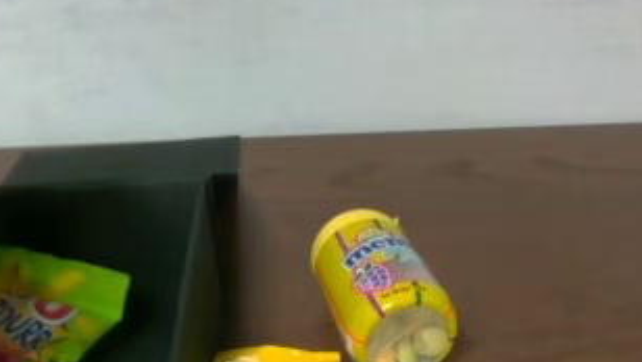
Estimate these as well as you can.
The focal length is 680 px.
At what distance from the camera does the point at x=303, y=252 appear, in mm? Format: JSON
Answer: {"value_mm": 447}
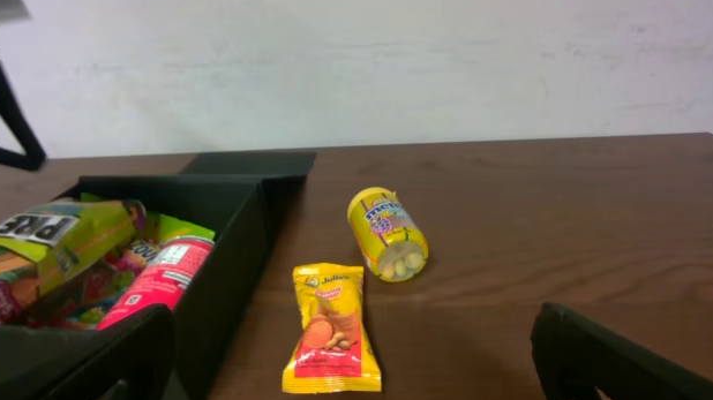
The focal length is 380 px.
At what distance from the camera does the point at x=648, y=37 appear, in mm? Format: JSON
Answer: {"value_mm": 524}
